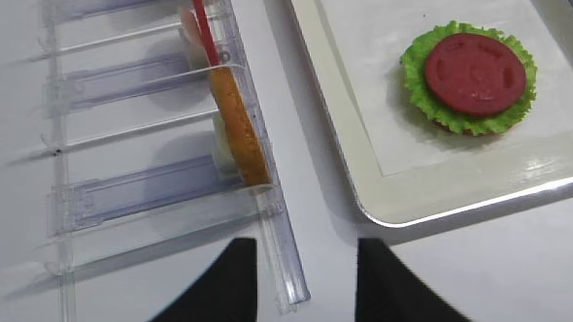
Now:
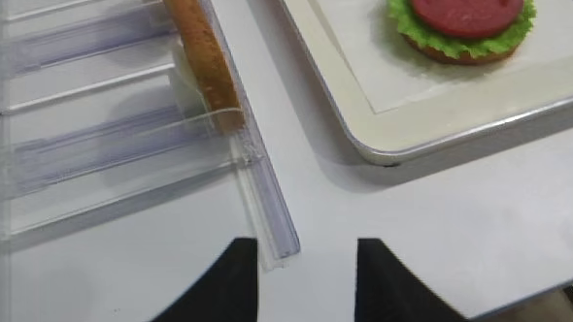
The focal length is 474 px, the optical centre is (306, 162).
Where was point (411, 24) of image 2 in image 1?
[423, 95]
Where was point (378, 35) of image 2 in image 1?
[393, 96]
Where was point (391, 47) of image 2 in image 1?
[404, 109]
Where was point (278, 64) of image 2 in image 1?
[302, 118]
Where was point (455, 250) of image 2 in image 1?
hidden
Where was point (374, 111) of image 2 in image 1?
[383, 173]
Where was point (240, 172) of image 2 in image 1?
[264, 222]
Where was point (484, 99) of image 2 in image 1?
[479, 170]
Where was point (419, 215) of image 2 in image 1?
hidden
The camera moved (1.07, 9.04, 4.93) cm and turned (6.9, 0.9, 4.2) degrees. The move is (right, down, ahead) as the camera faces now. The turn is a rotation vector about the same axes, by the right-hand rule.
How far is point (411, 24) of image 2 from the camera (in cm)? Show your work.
Same point in image 1: (423, 95)
Lens distortion: small
Without the rotation = (423, 95) rotated by (-6.9, -0.9, -4.2) degrees = (411, 145)
Disparity in y = 145 - 24 = 121 px
Pixels from centre = 145 - 162 = -17 px
Depth = (focal length × move down - pixels from centre × move ahead) / disparity = (474 × 9.04 - (-17) × 4.93) / 121 = (4284.96 - (-83.81)) / 121 = 4368.77 / 121 = 36.1 cm
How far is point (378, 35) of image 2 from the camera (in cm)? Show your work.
Same point in image 1: (393, 96)
Lens distortion: small
Without the rotation = (393, 96) rotated by (-6.9, -0.9, -4.2) degrees = (382, 148)
Disparity in y = 148 - 35 = 113 px
Pixels from centre = 148 - 162 = -14 px
Depth = (focal length × move down - pixels from centre × move ahead) / disparity = (474 × 9.04 - (-14) × 4.93) / 113 = (4284.96 - (-69.02)) / 113 = 4353.98 / 113 = 38.5 cm
